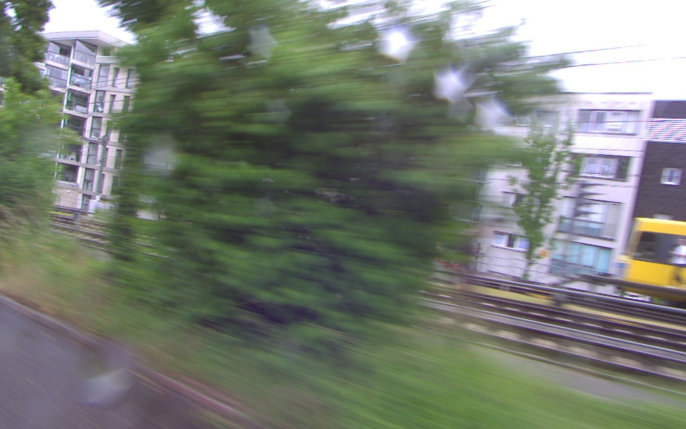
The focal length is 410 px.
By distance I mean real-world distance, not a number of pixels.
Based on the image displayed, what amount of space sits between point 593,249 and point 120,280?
27.3 m

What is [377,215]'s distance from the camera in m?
3.68

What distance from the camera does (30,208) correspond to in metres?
7.55

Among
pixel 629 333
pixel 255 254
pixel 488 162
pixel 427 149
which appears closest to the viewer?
pixel 488 162

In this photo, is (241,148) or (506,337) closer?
(241,148)

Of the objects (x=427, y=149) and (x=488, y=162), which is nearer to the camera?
(x=488, y=162)

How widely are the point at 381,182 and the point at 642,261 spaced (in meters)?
17.7

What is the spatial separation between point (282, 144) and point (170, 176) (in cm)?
148

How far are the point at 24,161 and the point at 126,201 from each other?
14.7 feet

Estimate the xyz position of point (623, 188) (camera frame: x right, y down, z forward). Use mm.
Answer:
(16982, -1500, 24757)

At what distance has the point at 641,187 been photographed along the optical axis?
25199 millimetres

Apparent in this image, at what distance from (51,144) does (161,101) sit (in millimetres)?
7027

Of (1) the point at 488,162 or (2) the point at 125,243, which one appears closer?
(1) the point at 488,162

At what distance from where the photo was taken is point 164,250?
14.9 ft

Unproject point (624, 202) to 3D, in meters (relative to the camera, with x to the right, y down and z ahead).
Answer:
(17.02, -0.69, 24.66)

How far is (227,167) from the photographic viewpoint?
13.0ft

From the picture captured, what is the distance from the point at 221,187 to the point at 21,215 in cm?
614

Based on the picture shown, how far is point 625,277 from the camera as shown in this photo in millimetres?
15664

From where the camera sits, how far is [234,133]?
3.73 metres

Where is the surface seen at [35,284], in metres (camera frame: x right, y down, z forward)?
(-4.15, 0.91, 5.63)

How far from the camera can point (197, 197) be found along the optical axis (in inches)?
159

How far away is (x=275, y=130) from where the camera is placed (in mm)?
3564

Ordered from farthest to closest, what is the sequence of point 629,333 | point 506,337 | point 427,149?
point 629,333 → point 506,337 → point 427,149
